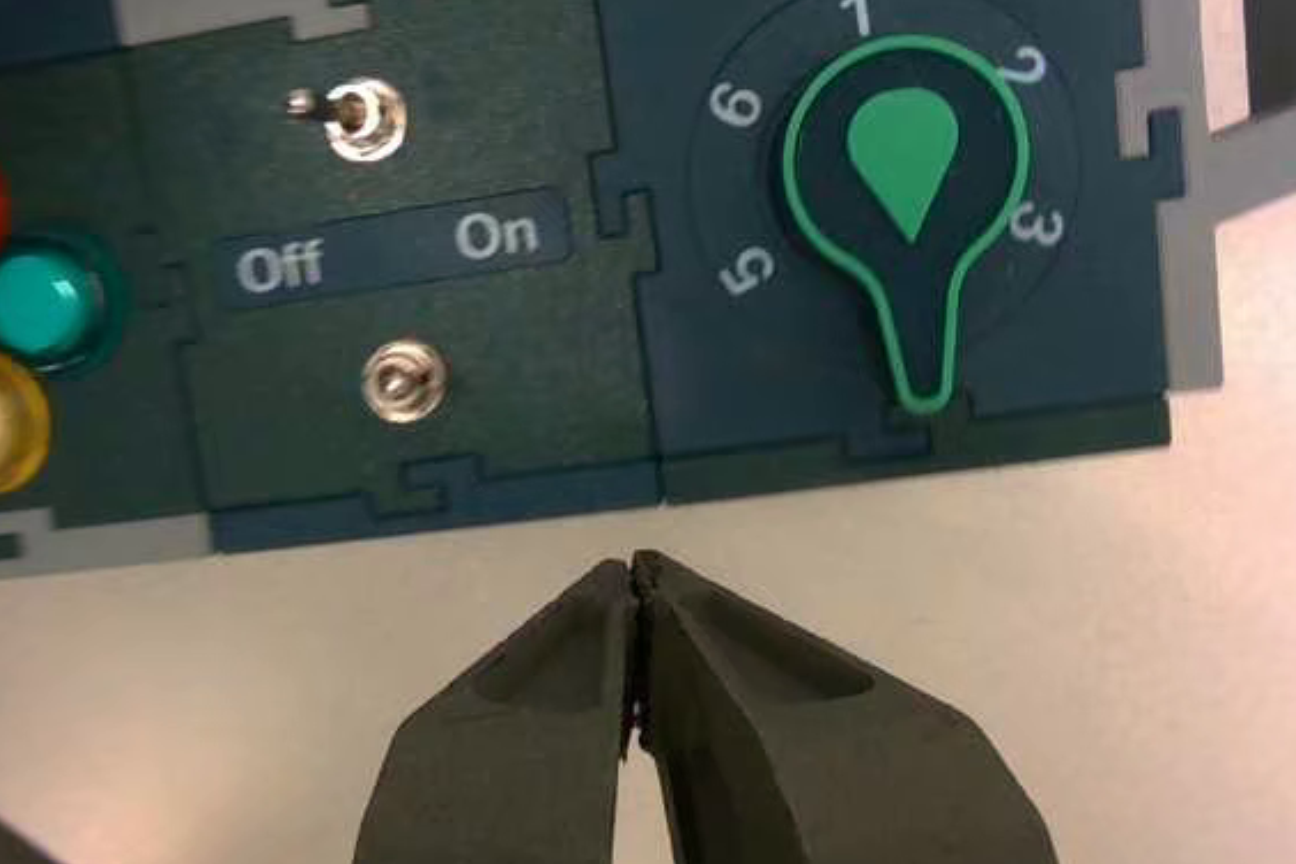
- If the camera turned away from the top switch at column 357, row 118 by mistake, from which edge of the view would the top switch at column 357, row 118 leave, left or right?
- Left
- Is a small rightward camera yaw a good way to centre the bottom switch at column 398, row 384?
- No
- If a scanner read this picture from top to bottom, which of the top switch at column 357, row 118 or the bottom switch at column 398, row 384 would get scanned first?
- The top switch
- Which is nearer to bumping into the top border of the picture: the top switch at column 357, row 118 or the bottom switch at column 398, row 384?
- The top switch
